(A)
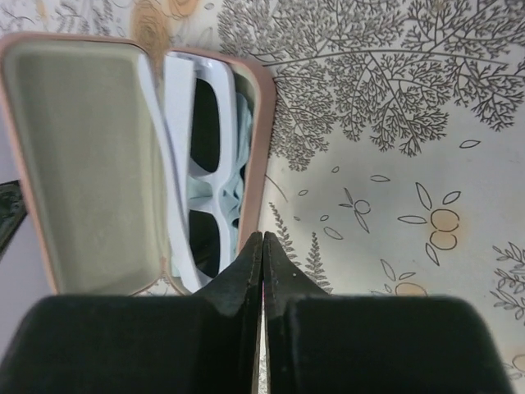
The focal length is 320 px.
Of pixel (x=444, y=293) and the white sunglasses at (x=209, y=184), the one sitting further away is the white sunglasses at (x=209, y=184).
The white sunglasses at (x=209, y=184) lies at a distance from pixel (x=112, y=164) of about 56 mm.
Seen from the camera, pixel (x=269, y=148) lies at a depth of 159 mm.
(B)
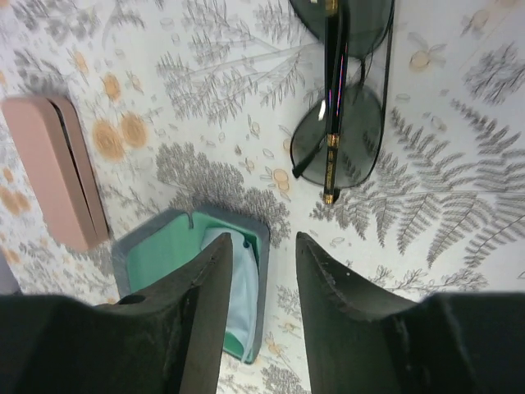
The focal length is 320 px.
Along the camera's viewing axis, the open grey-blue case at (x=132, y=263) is 220 mm out.
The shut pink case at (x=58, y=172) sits 304 mm from the camera.
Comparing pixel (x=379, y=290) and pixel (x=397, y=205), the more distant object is pixel (x=397, y=205).
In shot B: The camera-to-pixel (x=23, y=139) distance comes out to 307 mm.
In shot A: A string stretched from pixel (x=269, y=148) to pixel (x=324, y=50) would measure 52 mm.
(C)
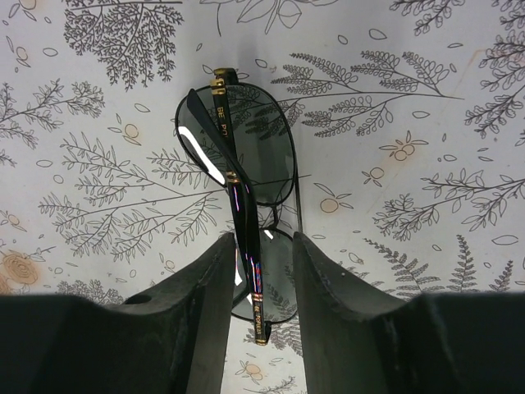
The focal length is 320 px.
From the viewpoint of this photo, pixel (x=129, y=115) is 161 mm away.
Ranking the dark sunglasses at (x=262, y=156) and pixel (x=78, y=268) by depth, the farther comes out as pixel (x=78, y=268).
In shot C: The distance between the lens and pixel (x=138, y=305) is 68 mm.
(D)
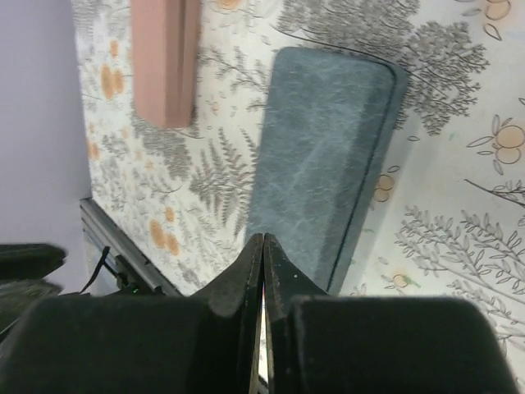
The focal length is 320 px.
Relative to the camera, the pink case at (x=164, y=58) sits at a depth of 263 mm.
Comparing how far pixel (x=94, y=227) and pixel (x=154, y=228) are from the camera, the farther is pixel (x=94, y=227).
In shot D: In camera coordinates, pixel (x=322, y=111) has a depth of 157 mm.
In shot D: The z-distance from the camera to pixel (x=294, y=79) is 167 mm.
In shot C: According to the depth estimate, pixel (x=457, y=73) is 125 mm from the camera.
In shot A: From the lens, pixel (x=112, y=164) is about 182 mm away.
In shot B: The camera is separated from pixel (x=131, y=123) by 274 mm.
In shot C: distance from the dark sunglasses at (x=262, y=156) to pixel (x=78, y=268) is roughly 155 mm
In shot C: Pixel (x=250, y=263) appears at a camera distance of 148 mm.
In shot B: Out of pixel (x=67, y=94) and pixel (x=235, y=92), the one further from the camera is pixel (x=67, y=94).
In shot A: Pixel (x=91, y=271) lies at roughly 197 mm from the camera.
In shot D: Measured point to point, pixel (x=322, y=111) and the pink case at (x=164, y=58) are 171 mm apart.
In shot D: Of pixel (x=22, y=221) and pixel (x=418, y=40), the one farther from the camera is pixel (x=22, y=221).
